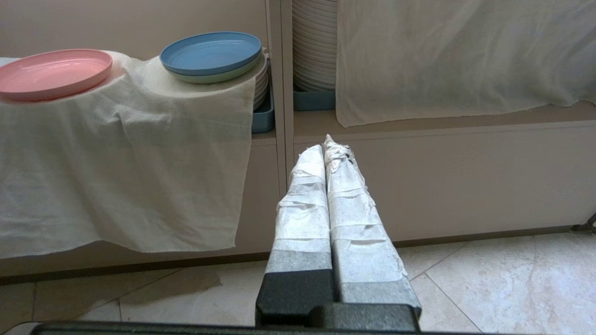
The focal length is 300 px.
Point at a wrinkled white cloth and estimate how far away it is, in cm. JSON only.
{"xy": [125, 154], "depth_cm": 51.7}
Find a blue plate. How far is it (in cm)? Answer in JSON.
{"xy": [210, 54], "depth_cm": 60.4}
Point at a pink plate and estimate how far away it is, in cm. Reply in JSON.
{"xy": [48, 76], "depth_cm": 55.2}
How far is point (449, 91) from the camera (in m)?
0.582
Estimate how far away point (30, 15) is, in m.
0.667
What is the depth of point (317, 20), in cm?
51.9
